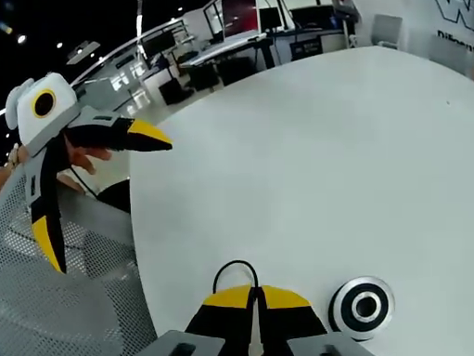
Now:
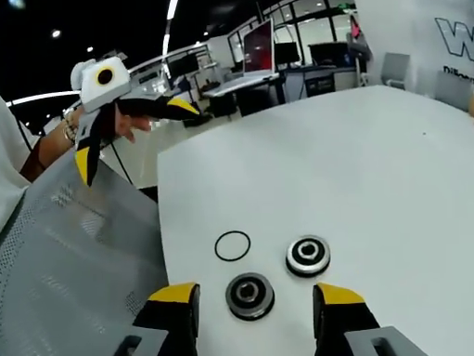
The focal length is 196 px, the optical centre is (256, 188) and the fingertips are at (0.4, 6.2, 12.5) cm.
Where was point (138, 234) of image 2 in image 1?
[113, 261]
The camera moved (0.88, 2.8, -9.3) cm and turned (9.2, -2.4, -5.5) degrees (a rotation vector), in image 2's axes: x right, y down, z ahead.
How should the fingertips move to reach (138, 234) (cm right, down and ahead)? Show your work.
In image 1: (113, 261)
Lens distortion: too large to triangulate
Depth ≈ 25.1 cm
Right of the camera ≈ -17.8 cm
Down from the camera ≈ 6.9 cm
Offset = (right, down, depth) − fingertips = (-17.8, 6.9, 25.1) − (0.4, 6.2, 12.5) = (-18.2, 0.7, 12.6) cm
Between the fingers? no
